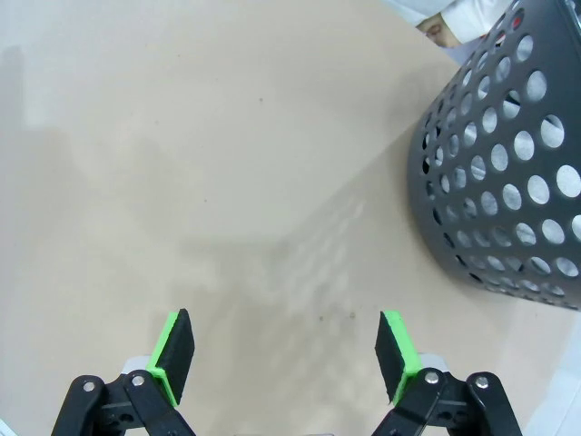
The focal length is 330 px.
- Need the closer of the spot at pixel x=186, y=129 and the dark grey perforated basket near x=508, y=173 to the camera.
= dark grey perforated basket near x=508, y=173
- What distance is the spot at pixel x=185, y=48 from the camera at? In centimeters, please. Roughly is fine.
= 26
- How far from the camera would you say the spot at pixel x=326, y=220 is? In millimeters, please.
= 261
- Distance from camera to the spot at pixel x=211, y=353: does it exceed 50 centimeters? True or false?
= False.
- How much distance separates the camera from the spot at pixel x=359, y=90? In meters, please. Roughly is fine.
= 0.28
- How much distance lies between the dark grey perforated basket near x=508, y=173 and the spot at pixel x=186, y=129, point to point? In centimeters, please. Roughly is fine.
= 23
